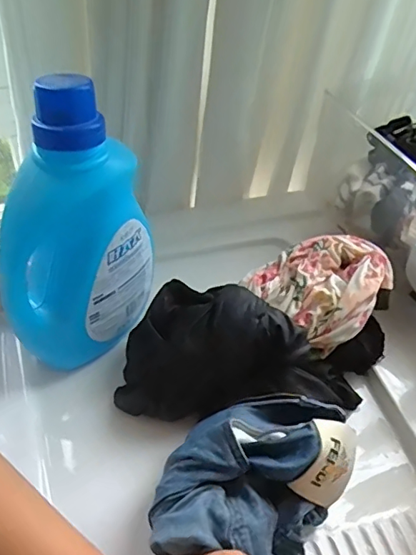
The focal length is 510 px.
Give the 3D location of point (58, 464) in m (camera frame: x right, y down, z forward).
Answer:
(-0.174, 0.219, 0.563)

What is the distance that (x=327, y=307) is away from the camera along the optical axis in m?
0.551

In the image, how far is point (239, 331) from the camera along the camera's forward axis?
468 mm

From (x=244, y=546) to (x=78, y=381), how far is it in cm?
27.2

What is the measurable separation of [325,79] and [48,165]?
0.401m

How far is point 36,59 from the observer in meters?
0.540

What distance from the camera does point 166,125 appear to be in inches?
26.15

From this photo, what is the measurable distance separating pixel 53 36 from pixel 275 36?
9.60 inches

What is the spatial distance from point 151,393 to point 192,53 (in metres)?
0.388

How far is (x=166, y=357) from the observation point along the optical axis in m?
0.488

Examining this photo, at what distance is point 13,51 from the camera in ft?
1.642

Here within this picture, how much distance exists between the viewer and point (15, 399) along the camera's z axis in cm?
54.9

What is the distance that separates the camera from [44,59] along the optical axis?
0.552 metres

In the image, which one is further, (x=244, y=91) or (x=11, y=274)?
(x=244, y=91)

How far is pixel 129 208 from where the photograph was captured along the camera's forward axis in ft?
1.592

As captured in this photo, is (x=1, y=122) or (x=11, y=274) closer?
(x=11, y=274)

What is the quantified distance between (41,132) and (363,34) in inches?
16.46

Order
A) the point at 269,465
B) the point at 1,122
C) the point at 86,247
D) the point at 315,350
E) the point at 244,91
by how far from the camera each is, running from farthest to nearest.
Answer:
the point at 1,122, the point at 244,91, the point at 315,350, the point at 86,247, the point at 269,465

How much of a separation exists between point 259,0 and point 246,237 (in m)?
0.302

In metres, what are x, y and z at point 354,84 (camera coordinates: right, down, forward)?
(0.185, -0.243, 0.691)

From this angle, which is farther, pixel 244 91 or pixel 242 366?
pixel 244 91

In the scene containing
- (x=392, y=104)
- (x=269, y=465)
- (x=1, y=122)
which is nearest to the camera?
(x=269, y=465)

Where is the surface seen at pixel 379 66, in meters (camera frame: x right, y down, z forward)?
(0.228, -0.281, 0.735)
